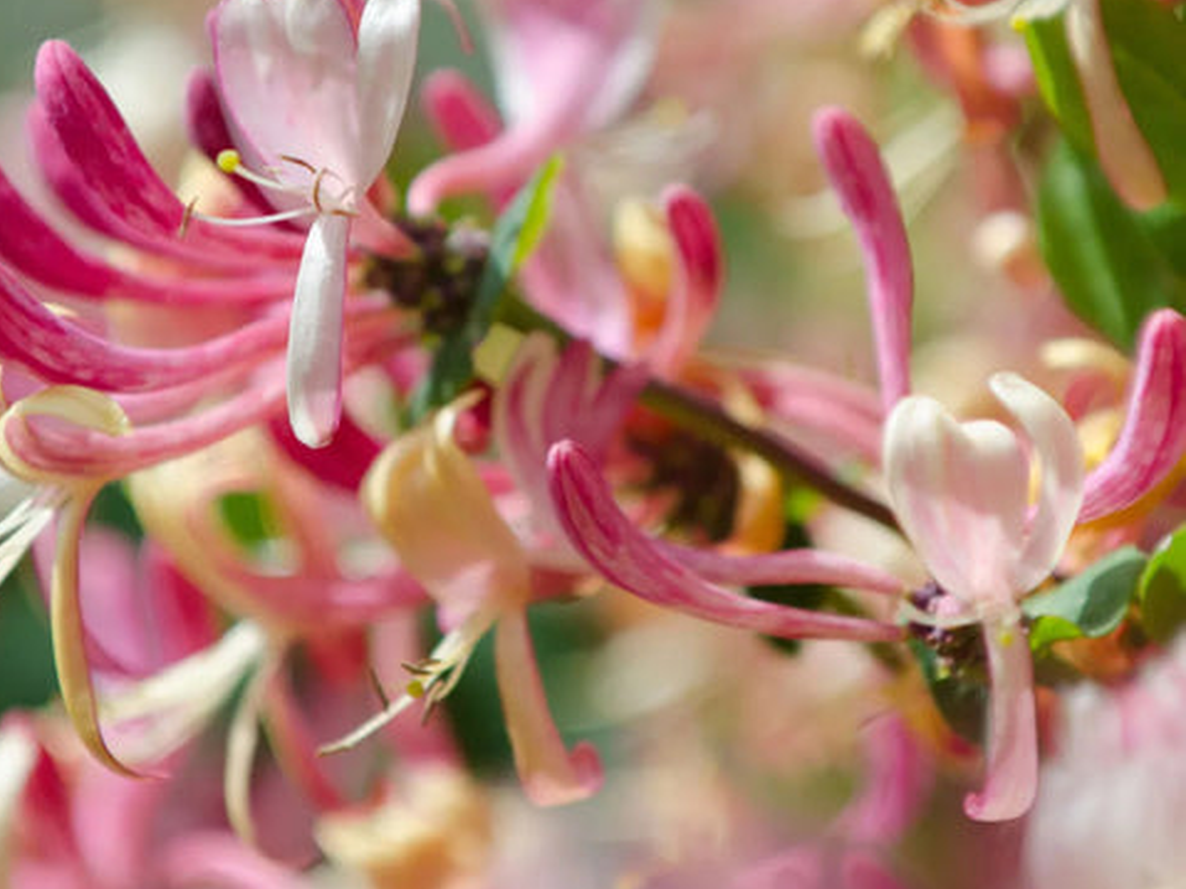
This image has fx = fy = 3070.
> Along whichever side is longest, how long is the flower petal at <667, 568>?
Approximately 3cm
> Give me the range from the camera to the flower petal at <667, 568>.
Approximately 25cm
